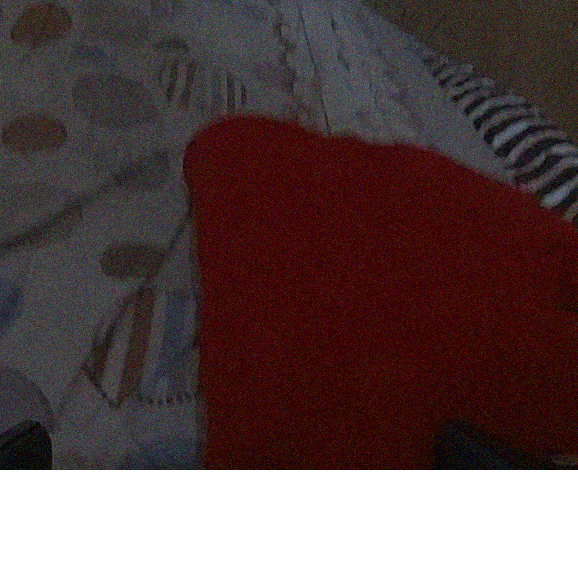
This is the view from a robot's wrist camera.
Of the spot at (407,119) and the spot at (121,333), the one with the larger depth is the spot at (407,119).
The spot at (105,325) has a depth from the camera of 11 inches.
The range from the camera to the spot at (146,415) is 10 inches.
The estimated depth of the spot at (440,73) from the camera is 33 inches.
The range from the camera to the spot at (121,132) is 17 inches.
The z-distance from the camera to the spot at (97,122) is 17 inches.
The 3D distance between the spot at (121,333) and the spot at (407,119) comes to 15 inches.
